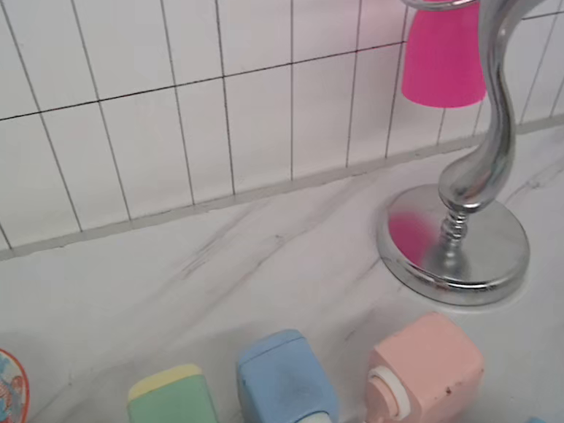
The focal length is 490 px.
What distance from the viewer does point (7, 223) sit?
0.508m

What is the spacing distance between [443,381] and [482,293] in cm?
15.8

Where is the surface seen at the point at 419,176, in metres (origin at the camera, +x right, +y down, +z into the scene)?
(0.163, -0.040, 0.601)

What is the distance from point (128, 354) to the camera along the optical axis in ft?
1.381

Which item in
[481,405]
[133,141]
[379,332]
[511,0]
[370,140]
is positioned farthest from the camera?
[370,140]

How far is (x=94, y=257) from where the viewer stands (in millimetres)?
497

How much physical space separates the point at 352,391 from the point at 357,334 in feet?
0.169

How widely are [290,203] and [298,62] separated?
146 mm

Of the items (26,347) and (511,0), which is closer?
(511,0)

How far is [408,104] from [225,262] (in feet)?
0.968

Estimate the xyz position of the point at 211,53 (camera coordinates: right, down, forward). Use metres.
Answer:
(-0.070, -0.147, 0.483)

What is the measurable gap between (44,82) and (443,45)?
363 mm

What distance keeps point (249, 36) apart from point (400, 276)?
0.265 metres

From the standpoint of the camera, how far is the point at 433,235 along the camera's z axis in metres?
0.498

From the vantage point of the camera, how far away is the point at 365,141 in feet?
2.029

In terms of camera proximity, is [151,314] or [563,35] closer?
[151,314]

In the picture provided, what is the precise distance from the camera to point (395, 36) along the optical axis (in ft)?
1.799

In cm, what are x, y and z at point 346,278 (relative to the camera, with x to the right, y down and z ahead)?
(6.3, 6.1, 48.6)

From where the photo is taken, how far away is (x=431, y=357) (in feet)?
1.110

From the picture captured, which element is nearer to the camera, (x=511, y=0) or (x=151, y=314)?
(x=511, y=0)

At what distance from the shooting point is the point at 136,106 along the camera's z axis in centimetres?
48.7

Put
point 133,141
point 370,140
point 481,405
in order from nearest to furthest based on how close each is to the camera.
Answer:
point 481,405 → point 133,141 → point 370,140

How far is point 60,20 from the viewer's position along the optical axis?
1.367 feet
